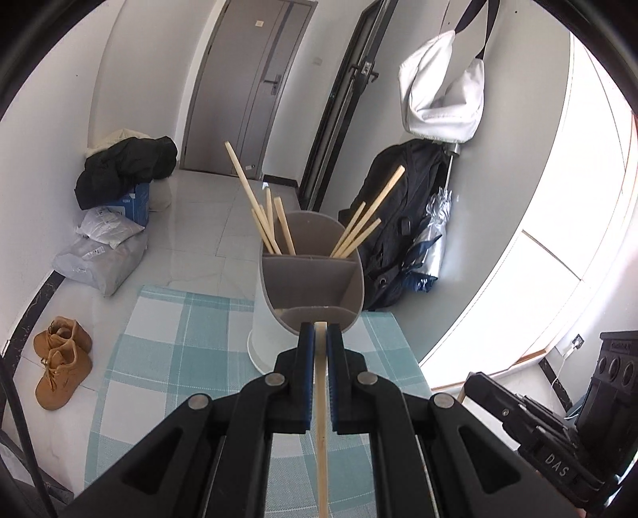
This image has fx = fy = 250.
- distance camera the divided holder seen at (315, 279)
Answer in millimetres.
- roughly 263 millimetres
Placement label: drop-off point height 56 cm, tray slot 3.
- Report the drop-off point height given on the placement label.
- 56 cm
- what is distance of pixel (255, 244) to the camera
Answer in millimetres.
- roughly 1318 millimetres
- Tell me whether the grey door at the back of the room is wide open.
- No, the grey door at the back is closed.
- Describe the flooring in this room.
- Pale, glossy tiles
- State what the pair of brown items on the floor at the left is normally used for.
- Wearing on the feet
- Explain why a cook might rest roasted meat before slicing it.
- Resting helps the meat hold on to its juices when it is cut.
